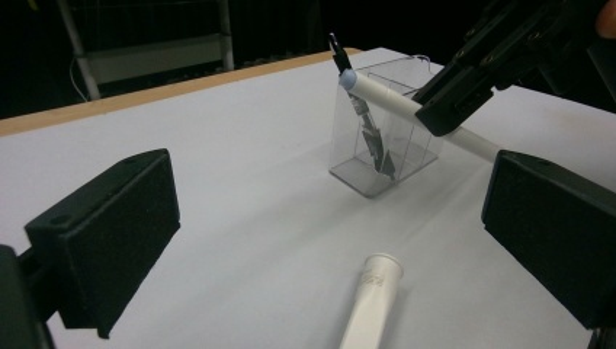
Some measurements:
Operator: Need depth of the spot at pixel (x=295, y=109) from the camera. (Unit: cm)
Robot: Its depth is about 44.9 centimeters.
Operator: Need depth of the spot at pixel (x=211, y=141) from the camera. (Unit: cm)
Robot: Its depth is about 36.7 centimeters.
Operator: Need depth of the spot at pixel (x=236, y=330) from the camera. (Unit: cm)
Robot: Its depth is about 19.2 centimeters.
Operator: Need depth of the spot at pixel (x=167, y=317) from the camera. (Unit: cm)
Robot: Its depth is about 19.6 centimeters.
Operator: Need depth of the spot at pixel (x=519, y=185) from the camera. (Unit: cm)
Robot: Its depth is about 7.5 centimeters.
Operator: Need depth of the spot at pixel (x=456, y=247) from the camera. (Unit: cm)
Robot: Its depth is about 25.5 centimeters.
